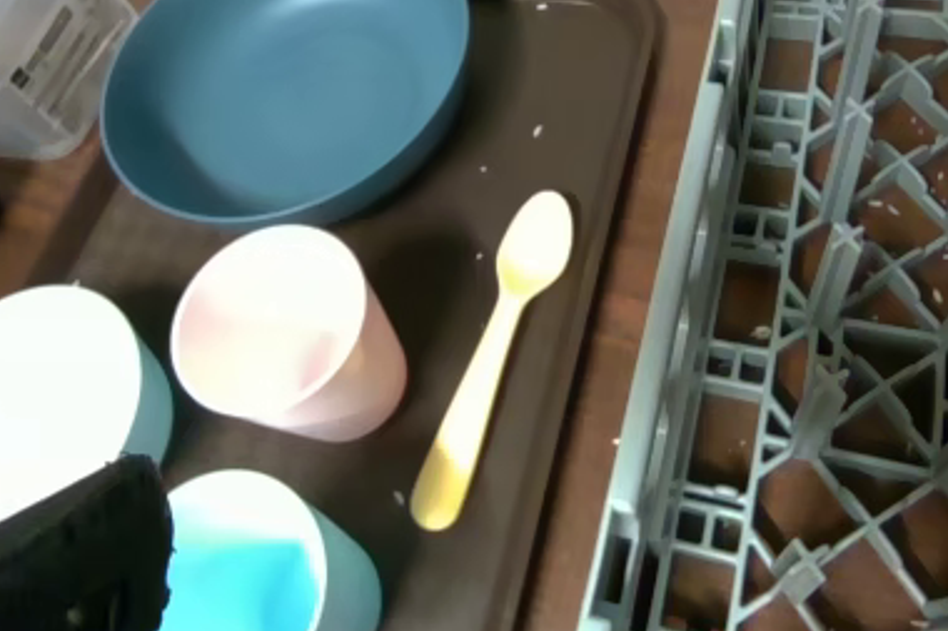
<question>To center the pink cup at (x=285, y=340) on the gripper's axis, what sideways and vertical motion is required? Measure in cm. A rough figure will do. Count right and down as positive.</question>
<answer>(-11, 12)</answer>
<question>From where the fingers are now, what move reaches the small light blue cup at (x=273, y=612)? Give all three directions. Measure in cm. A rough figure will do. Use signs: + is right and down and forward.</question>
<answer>(-11, 21, 16)</answer>
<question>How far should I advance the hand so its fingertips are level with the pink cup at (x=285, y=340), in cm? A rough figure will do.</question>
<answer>22</answer>
